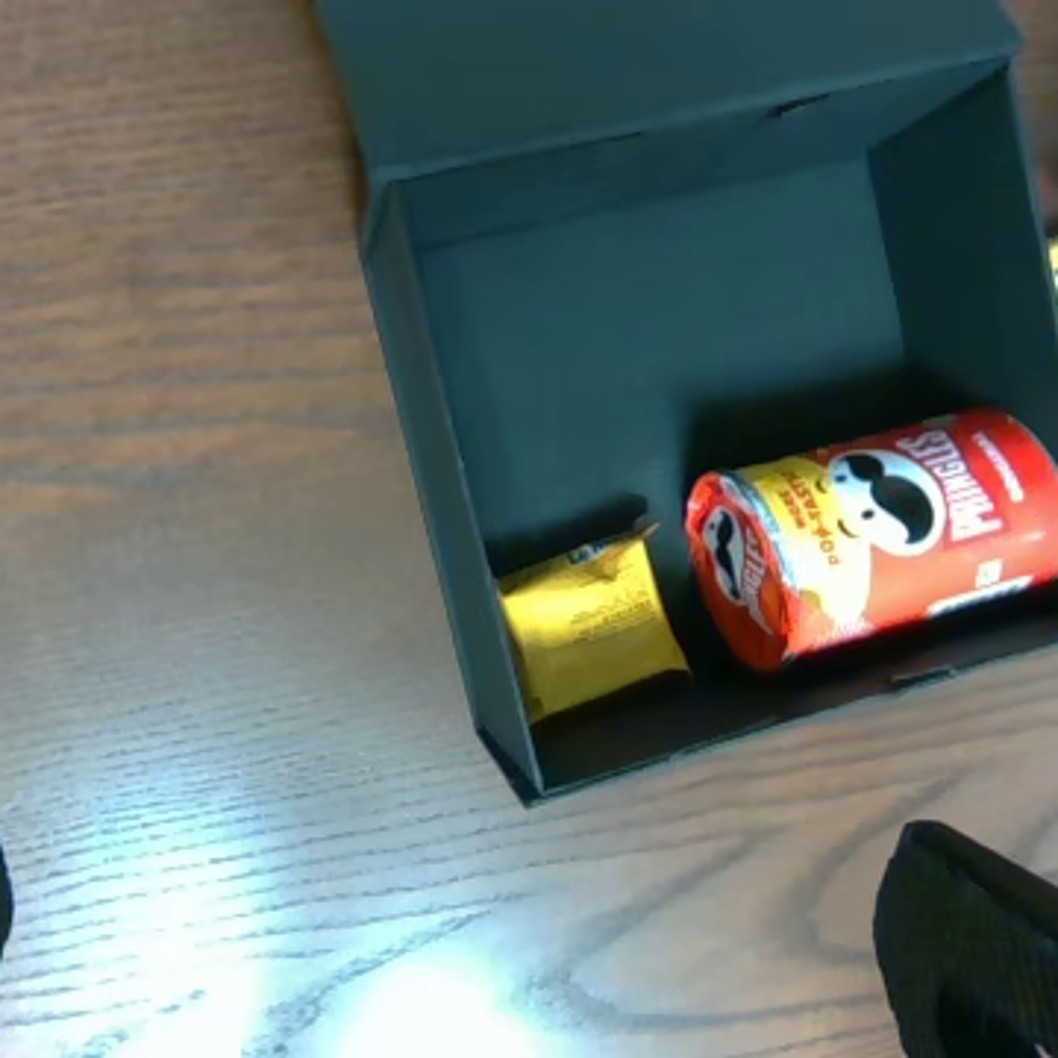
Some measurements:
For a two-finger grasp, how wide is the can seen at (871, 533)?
Around 0.062 meters
